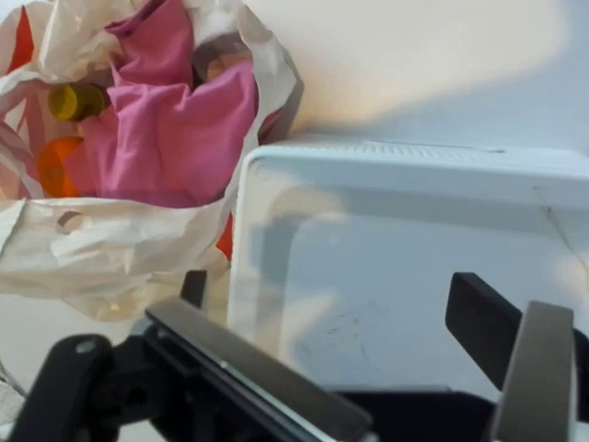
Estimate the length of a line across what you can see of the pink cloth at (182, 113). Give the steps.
Physical size ≈ 13.3 cm
Edge pixels: (108, 90), (246, 133)
Size in pixels = sqrt((246 - 108)^2 + (133 - 90)^2) = 145 px
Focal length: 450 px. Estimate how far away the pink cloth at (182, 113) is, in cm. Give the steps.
Depth = focal length * physical size / size in pixels = 450 * 13.3 / 145 = 41.3 cm
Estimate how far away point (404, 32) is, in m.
0.410
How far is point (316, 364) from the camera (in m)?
0.345
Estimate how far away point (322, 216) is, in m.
0.318
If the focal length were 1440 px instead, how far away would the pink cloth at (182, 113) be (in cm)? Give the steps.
Depth = focal length * physical size / size in pixels = 1440 * 13.3 / 145 = 132.1 cm
